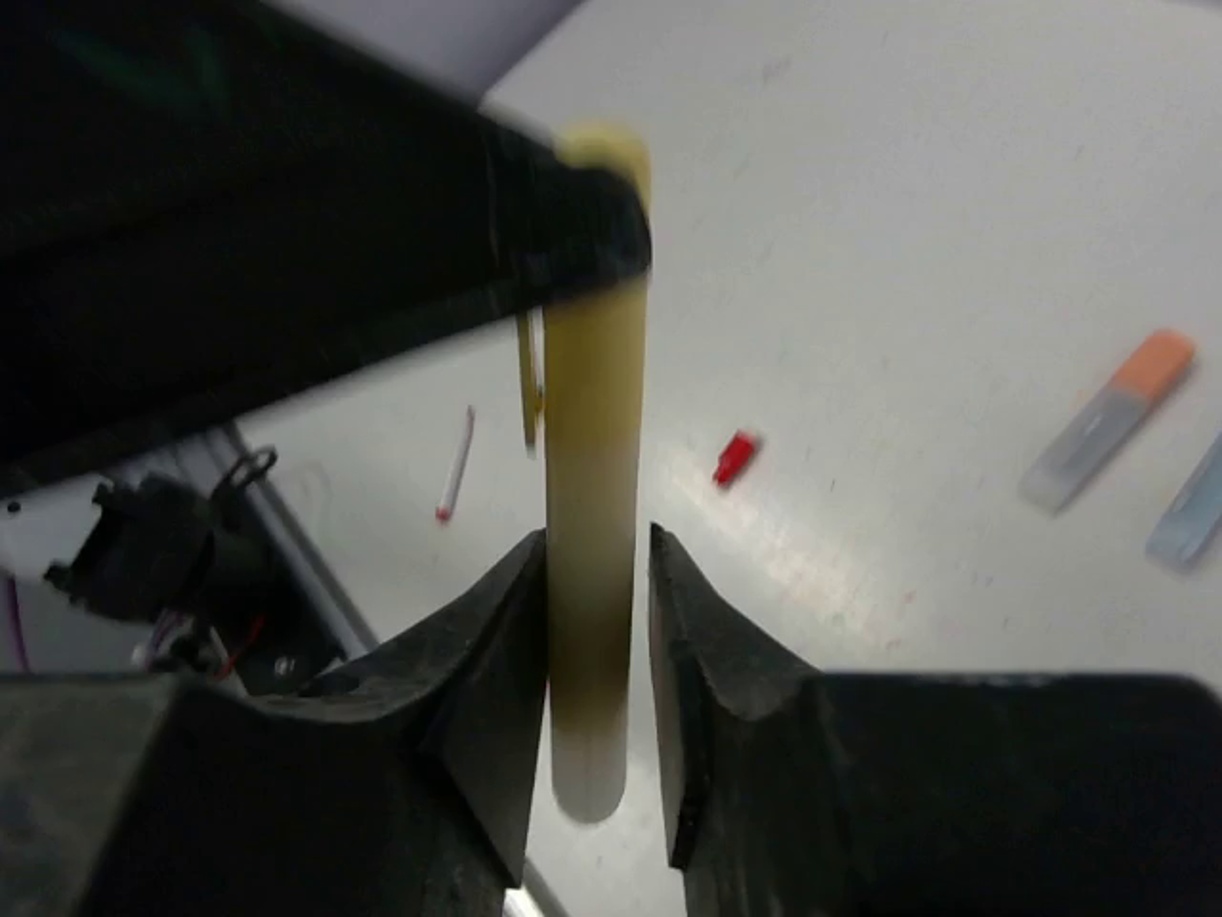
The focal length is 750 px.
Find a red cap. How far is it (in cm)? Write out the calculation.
Position in the image: (736, 457)
Edge pixels: (717, 484), (751, 434)
Span in pixels = √((751 − 717)² + (484 − 434)²) = 60 px
True span ≈ 3.8 cm
Depth = focal length × true span ÷ span in pixels = 750 × 3.8 ÷ 60 = 47.5 cm
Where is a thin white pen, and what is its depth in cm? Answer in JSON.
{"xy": [455, 465], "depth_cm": 54.9}
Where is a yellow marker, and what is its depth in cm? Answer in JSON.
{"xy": [594, 461], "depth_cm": 11.0}
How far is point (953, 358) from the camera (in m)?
0.454
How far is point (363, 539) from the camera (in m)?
0.553
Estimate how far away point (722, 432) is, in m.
0.487
